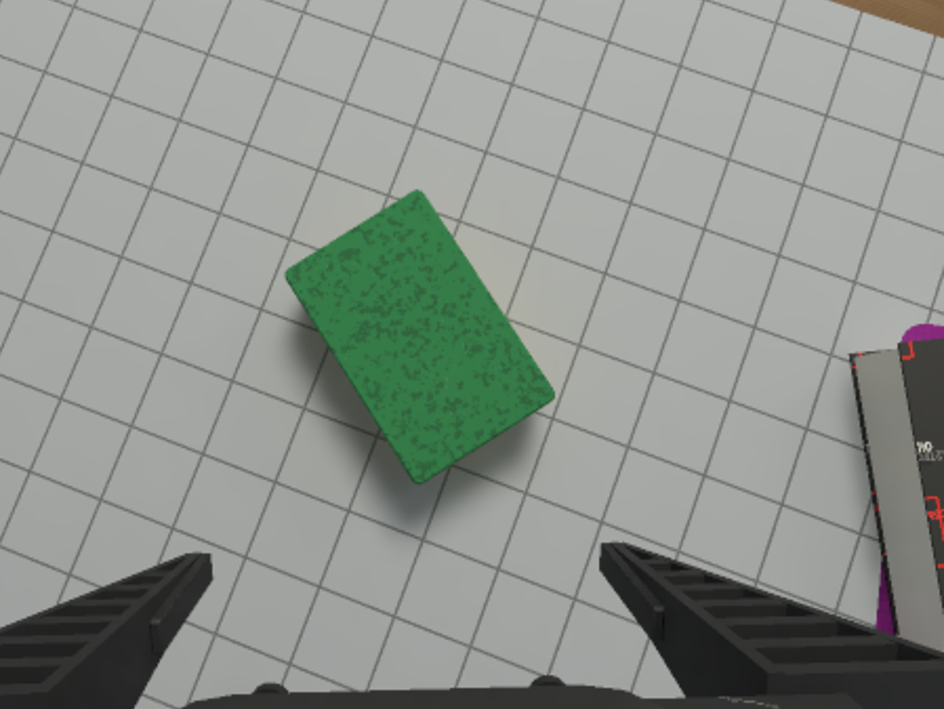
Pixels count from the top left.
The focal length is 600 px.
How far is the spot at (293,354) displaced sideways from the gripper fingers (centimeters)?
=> left by 5.0cm
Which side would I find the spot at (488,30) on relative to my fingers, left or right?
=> right
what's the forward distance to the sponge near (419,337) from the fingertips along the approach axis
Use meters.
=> about 0.107m
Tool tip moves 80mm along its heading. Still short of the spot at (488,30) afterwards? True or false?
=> true
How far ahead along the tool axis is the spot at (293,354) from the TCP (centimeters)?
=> about 14.2cm
